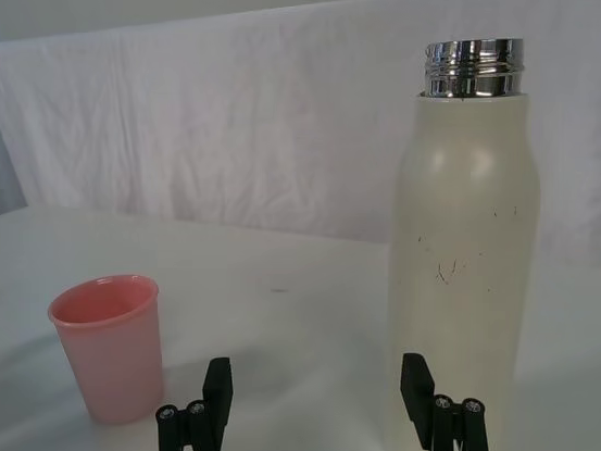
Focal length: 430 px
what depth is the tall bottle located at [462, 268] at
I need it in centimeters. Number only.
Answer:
16.9
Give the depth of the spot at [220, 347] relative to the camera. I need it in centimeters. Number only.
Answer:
36.2
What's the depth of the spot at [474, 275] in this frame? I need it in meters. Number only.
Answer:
0.168
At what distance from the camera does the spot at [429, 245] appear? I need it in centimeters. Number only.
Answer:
17.3
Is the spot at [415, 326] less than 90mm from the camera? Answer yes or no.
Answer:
no
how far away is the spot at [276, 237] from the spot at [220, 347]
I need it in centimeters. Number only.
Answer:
26.0
